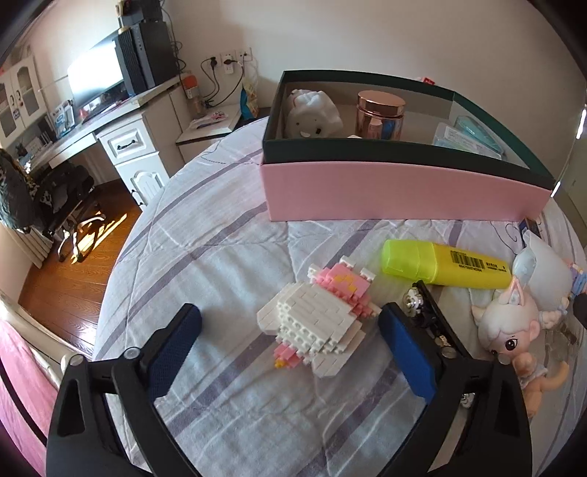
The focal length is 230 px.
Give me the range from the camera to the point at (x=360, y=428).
7.1 centimeters
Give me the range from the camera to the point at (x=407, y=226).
14.3 centimeters
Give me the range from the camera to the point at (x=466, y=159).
10.4 centimeters
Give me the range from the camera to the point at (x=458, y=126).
19.0 centimeters
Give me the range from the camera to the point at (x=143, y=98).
63.1 centimeters
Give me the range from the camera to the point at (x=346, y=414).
7.7 centimeters
